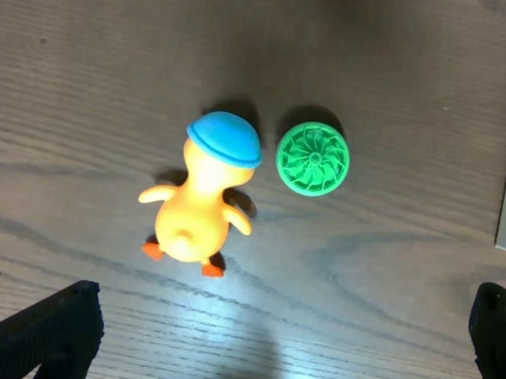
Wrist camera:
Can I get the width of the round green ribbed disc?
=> 0.051 metres
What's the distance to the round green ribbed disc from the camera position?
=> 0.268 metres
